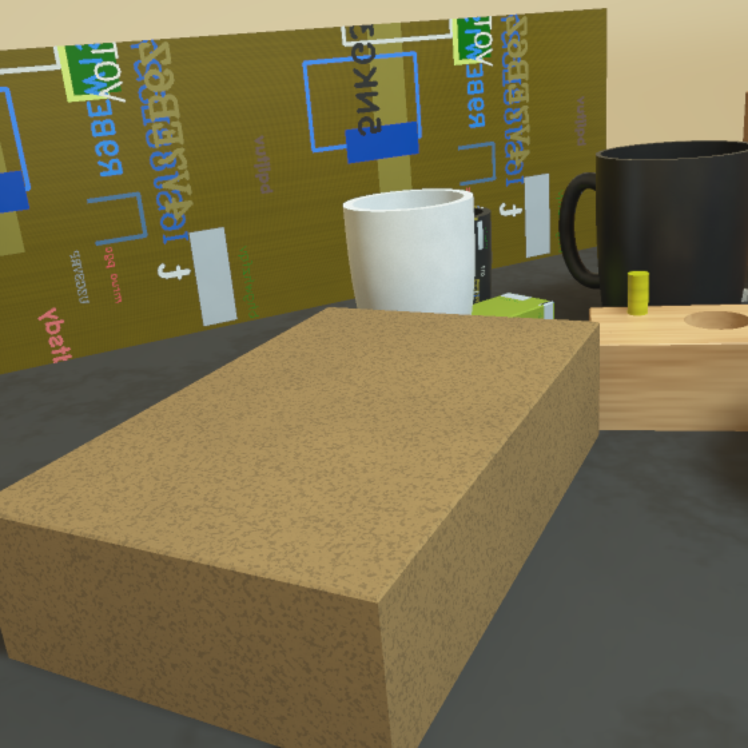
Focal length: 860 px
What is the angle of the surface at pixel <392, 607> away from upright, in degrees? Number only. 0
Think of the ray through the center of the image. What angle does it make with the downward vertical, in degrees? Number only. 70
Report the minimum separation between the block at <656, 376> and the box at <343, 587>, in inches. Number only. 0.2
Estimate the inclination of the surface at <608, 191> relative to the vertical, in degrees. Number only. 1
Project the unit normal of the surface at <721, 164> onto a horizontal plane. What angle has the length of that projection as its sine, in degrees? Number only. 90
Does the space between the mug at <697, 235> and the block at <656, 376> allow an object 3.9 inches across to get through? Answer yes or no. no
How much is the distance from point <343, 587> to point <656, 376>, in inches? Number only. 8.8
